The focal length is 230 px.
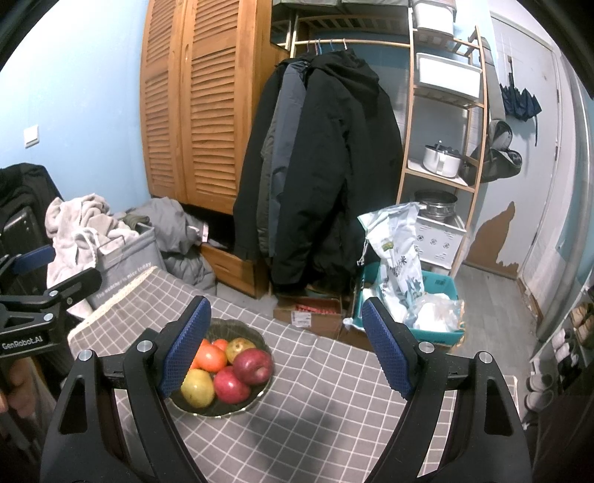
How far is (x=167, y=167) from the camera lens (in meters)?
0.98

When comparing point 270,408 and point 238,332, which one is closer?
point 270,408

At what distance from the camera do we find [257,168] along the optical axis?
0.69m

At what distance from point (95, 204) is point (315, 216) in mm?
773

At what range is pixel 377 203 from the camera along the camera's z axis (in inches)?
25.67

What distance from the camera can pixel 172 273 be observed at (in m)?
0.94

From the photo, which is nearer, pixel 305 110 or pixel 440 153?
pixel 305 110

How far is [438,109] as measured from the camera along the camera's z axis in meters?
0.72

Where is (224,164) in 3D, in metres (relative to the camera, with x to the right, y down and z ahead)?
(-0.238, -0.287, 0.815)

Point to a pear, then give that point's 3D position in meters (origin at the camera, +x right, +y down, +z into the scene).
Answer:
(198, 387), at (-0.159, 0.263, 0.326)

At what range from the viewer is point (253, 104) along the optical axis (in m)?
0.66

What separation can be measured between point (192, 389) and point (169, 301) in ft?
1.04

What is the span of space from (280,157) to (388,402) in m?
0.67

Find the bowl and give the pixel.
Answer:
[238, 407]

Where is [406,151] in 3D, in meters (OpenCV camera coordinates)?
(0.403, -0.301, 0.657)

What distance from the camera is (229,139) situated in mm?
752

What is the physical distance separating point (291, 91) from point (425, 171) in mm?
524

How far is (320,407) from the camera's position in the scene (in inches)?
13.60

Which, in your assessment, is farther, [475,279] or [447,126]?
[475,279]
